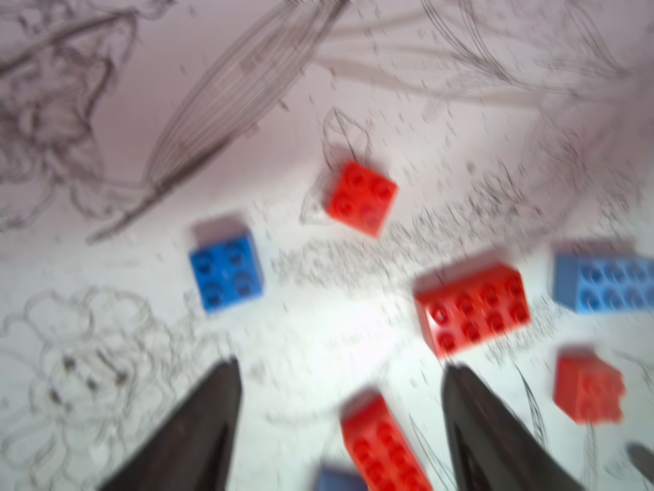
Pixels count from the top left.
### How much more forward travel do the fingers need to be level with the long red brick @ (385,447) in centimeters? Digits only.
4.8

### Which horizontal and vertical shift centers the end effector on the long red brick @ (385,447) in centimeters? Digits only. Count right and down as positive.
[2.4, 12.2]

